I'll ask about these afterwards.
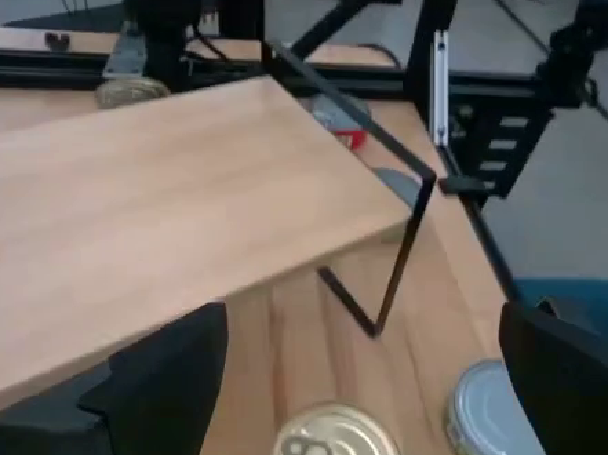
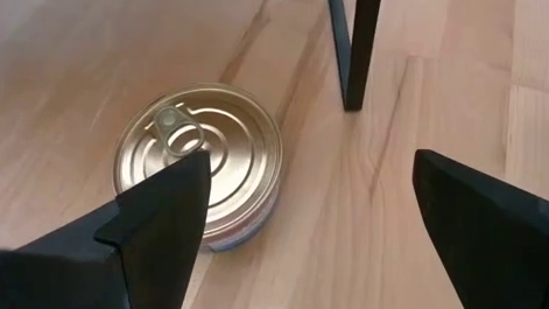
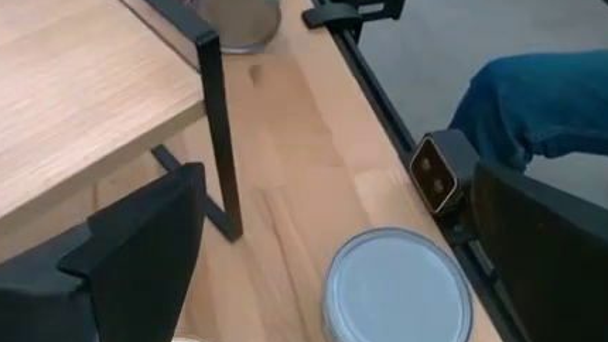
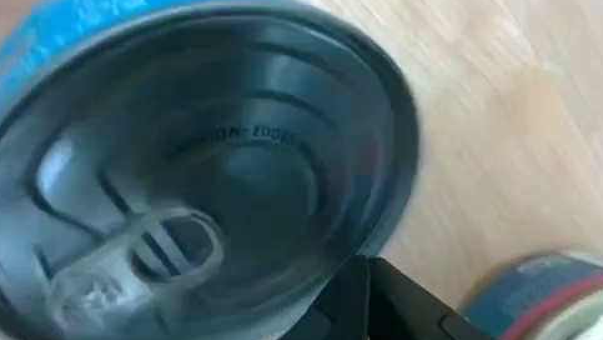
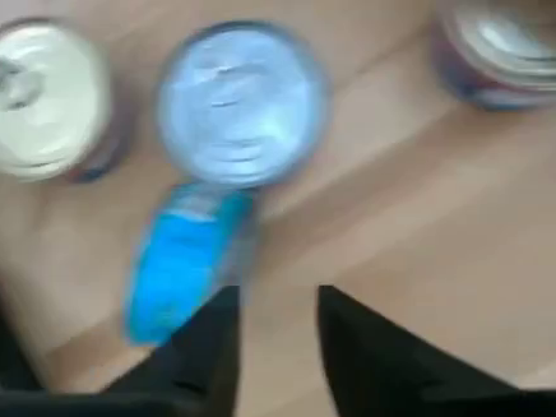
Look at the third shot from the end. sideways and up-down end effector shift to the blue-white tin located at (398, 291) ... 5.2 cm to the right, then 13.7 cm down.
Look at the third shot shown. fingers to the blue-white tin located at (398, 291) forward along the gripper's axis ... 12.0 cm.
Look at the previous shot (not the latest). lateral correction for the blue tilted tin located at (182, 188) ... 5.7 cm to the left.
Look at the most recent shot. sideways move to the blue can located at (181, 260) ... 3.2 cm to the left.
